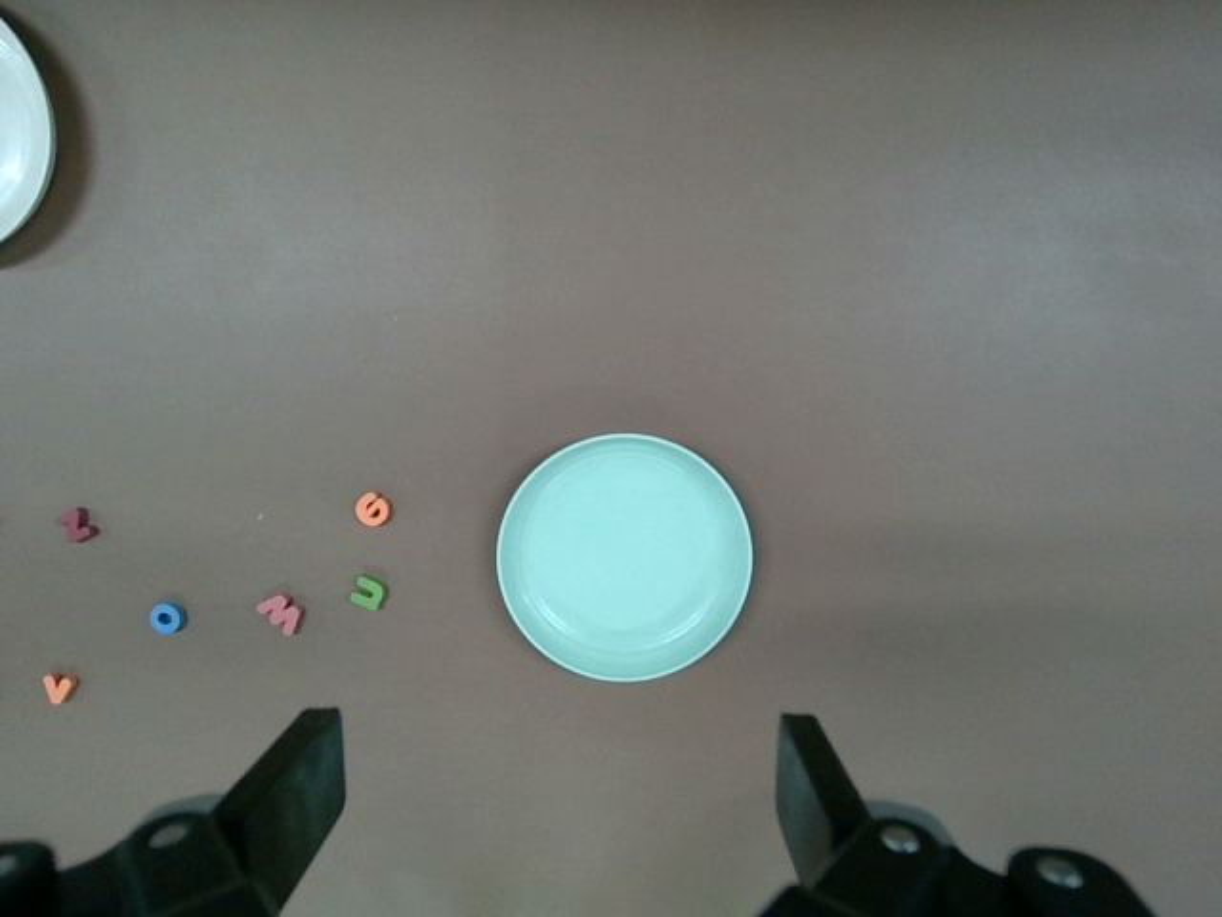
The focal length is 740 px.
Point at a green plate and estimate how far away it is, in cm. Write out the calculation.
Pixel: (625, 556)
Endpoints: (497, 557), (753, 557)
Size in the image = 753 - 497 = 256 px
Physical size ≈ 20.0 cm
Distance = focal length * physical size / size in the image = 740 * 20.0 / 256 = 57.8 cm
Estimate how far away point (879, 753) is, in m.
0.620
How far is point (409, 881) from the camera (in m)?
0.644
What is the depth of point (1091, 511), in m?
0.589
